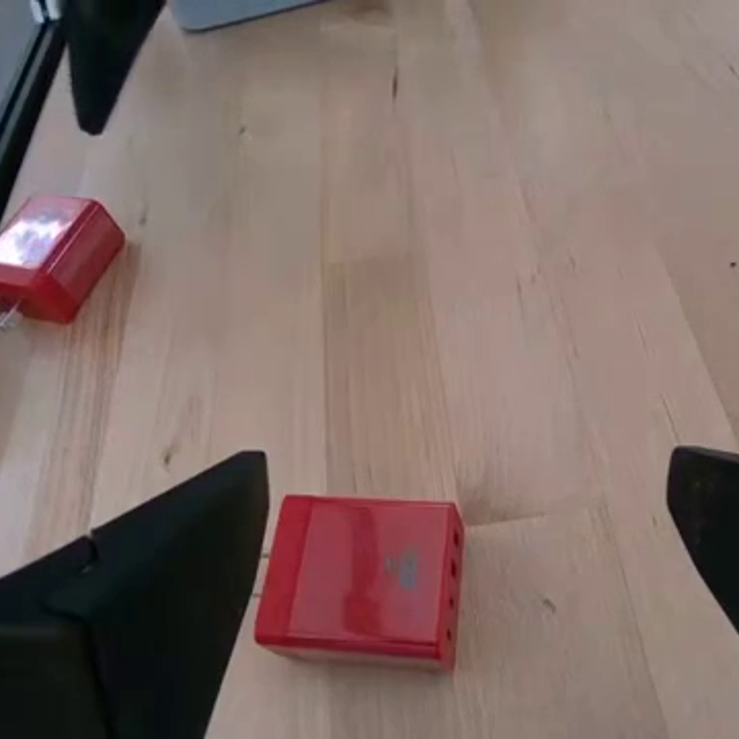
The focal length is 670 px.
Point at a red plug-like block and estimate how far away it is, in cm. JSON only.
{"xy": [364, 571], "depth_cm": 19.3}
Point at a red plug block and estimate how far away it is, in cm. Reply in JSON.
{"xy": [35, 274], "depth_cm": 29.5}
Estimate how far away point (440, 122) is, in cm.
34.1
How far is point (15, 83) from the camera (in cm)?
44.8
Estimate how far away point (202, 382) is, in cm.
27.8
